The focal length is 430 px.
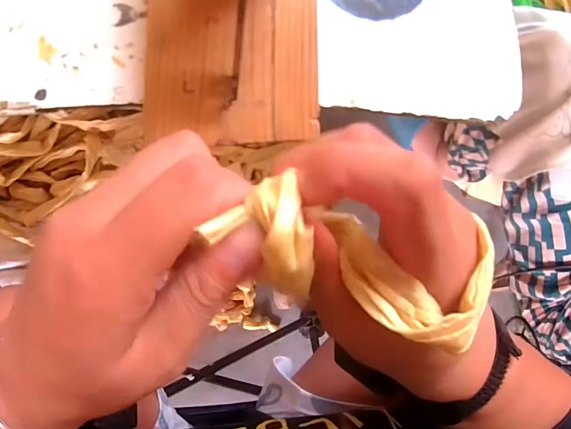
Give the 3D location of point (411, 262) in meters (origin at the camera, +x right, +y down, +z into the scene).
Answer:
(0.040, 0.014, 0.131)

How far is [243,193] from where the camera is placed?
13.1 centimetres

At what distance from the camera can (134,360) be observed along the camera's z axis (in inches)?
5.15

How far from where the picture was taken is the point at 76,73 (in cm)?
21.3

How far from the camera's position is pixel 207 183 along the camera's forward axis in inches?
4.83

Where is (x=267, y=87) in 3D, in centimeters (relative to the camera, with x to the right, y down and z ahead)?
(-0.8, -6.3, 20.6)

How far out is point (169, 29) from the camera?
19.1 cm

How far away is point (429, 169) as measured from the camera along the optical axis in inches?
4.47

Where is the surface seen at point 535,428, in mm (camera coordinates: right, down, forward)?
(171, 136, 225)

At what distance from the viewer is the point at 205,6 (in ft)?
0.64

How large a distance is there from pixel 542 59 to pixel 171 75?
0.38 meters

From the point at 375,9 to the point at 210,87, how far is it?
0.428 ft

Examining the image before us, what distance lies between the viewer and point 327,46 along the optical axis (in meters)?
0.25

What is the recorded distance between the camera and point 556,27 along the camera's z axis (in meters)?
0.35
